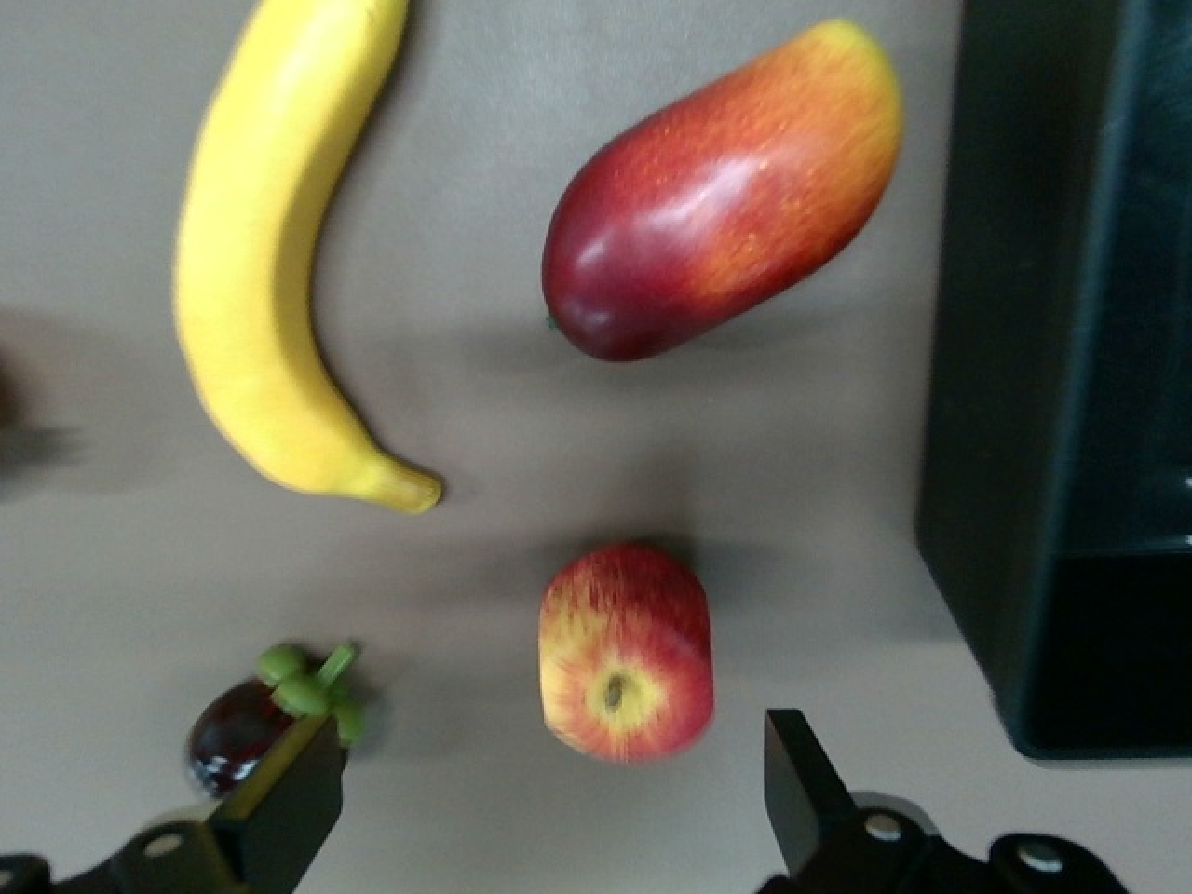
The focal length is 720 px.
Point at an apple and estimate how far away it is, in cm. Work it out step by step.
Location: (626, 652)
Opposite edges: (618, 546), (631, 760)
Size in the image = √((631 − 618)² + (760 − 546)²) = 214 px
Real size ≈ 7.5 cm
Distance = focal length × real size / size in the image = 720 × 7.5 / 214 = 25.2 cm
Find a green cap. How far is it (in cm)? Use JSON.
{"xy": [302, 695], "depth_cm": 28.9}
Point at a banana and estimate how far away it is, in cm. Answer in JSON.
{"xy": [280, 280], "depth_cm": 23.5}
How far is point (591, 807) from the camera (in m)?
0.35
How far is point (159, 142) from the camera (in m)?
0.25
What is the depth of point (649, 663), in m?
0.24
